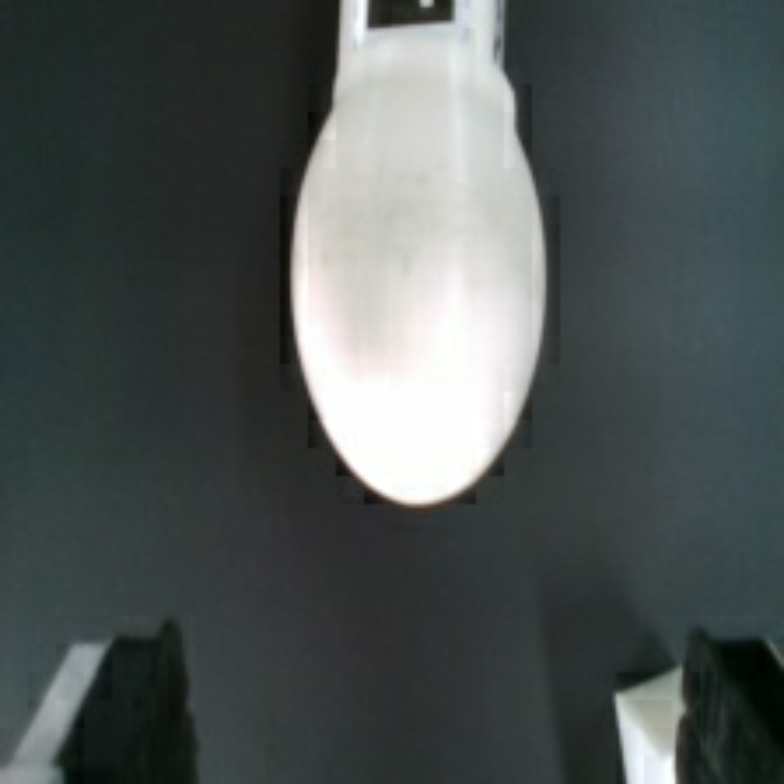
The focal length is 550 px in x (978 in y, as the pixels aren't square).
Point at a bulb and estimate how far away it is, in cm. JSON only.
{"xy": [421, 281], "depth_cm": 10.8}
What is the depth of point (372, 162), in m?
0.112
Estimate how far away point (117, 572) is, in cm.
16.4
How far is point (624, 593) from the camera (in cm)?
16.7
